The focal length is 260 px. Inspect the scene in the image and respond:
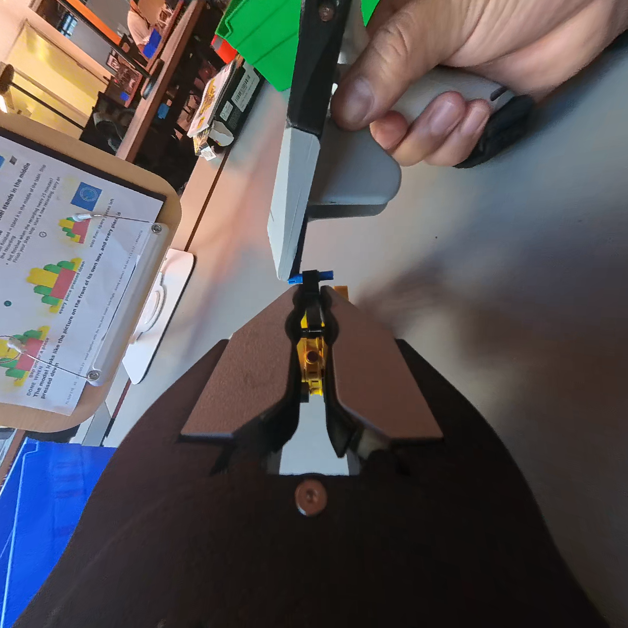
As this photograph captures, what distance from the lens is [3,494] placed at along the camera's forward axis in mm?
299

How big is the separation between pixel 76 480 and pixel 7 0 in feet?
26.63

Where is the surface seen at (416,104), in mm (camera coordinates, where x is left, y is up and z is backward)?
(-52, 107, -134)

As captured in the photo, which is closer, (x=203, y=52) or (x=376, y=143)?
(x=376, y=143)

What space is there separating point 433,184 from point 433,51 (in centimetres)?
8.5

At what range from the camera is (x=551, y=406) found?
0.11 metres

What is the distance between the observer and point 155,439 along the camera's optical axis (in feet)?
0.21

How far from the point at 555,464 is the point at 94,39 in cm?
796.4

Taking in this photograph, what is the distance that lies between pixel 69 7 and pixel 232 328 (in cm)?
215.3

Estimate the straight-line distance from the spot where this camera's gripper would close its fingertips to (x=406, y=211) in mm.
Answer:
97

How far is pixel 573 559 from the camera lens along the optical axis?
96mm

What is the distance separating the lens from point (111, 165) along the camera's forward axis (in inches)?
13.39

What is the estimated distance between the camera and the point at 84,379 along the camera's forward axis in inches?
12.11

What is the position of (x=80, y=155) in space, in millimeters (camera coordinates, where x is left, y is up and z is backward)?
(292, 198, -330)

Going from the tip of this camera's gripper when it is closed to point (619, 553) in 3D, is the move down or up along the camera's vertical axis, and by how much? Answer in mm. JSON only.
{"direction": "down", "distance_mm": 97}

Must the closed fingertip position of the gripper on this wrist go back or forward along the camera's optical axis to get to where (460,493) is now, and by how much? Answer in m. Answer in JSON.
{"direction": "back", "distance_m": 0.098}

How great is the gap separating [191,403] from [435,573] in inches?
2.48

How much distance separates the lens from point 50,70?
4.81 meters

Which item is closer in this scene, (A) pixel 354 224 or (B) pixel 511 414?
(B) pixel 511 414

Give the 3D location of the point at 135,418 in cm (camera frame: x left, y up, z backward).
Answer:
(25.8, -15.0, -38.0)

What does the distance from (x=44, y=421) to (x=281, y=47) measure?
524 millimetres

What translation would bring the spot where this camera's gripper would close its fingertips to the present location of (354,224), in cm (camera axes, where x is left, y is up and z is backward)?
(-3.4, 6.0, -6.9)

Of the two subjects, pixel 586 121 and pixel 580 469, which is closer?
pixel 580 469

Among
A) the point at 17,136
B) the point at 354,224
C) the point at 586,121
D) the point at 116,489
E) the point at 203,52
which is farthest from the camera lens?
the point at 203,52

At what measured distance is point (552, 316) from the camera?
121 mm

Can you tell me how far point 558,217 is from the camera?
0.13 metres

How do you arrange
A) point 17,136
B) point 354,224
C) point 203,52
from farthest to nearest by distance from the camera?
point 203,52, point 17,136, point 354,224
